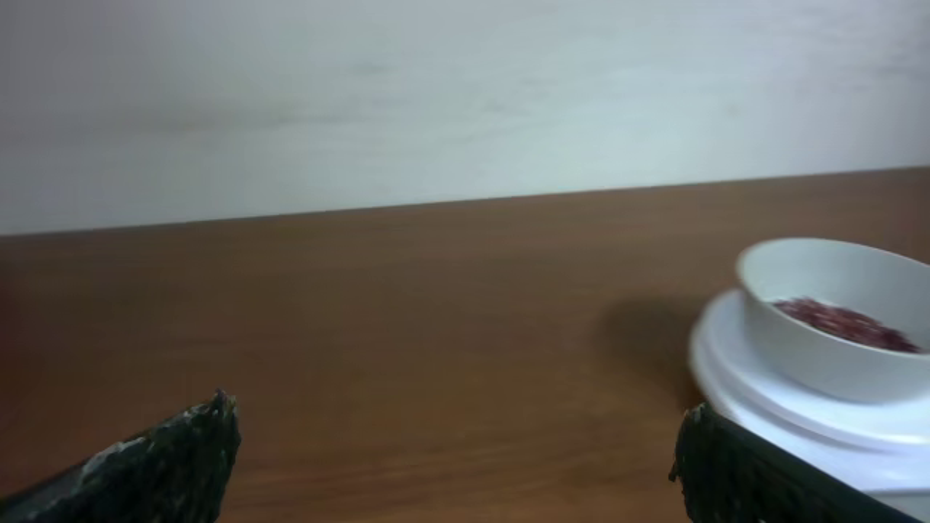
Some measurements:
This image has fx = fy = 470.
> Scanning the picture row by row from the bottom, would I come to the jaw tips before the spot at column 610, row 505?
No.
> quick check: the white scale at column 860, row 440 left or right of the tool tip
It's right for the white scale at column 860, row 440.
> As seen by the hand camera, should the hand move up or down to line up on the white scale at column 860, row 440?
That's a move down.
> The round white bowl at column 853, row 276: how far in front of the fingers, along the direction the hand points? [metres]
Around 0.210 metres forward.
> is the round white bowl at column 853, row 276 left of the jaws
No
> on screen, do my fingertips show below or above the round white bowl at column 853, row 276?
The fingertips appear below the round white bowl at column 853, row 276 in the image.
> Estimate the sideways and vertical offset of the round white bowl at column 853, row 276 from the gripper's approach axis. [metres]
It's 0.263 metres right and 0.076 metres down.
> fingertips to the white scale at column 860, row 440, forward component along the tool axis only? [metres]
Around 0.110 metres to go.
